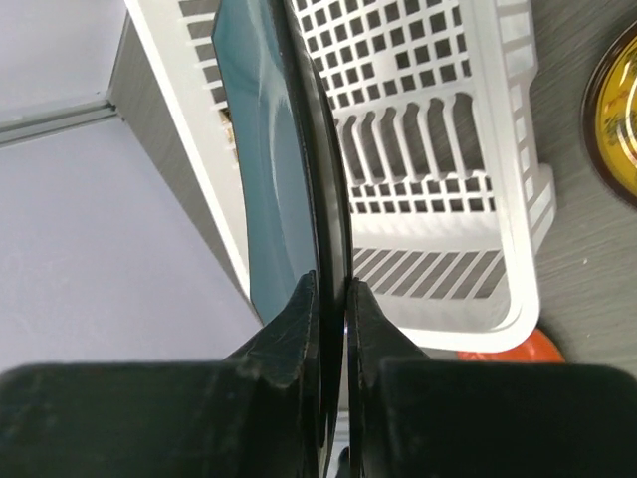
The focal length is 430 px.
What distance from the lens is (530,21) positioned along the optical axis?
0.298m

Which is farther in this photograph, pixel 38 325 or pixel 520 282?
pixel 38 325

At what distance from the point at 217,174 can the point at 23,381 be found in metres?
0.411

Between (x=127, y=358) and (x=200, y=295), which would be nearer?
(x=127, y=358)

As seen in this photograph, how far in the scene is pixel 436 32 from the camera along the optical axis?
0.344 m

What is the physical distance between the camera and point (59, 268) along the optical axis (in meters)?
0.751

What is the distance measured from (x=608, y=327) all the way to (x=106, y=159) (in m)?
0.859

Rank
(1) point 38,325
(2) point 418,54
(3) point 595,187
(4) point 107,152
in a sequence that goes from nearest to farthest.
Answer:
(3) point 595,187
(2) point 418,54
(1) point 38,325
(4) point 107,152

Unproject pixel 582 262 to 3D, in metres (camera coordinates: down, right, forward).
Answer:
(0.020, 0.228, 0.356)

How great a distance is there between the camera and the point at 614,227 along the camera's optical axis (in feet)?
1.071

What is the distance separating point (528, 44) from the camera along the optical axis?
0.940 feet

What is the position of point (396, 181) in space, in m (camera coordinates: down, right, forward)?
(-0.059, 0.081, 0.440)

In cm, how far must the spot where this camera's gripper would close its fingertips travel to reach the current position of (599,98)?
25.1

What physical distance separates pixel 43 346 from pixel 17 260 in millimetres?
146

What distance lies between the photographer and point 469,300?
31.9 centimetres

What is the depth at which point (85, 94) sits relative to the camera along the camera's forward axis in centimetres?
81.8

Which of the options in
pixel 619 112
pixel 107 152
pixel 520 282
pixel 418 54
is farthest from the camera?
pixel 107 152

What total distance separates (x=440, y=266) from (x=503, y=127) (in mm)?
199

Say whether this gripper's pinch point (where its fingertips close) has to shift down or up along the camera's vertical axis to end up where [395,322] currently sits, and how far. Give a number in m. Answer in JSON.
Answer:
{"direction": "down", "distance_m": 0.048}

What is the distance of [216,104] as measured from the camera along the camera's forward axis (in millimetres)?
426

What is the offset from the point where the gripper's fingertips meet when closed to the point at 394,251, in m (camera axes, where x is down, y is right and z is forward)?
(-0.004, 0.075, 0.303)

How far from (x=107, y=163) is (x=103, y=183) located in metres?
0.044

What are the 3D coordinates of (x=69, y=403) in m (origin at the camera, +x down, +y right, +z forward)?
(0.013, -0.019, 0.034)

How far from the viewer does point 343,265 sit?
0.116 meters

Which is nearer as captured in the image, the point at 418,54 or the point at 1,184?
the point at 418,54

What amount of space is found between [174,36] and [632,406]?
443 millimetres

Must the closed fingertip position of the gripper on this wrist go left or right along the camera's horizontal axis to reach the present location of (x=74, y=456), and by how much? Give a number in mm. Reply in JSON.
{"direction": "left", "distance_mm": 24}
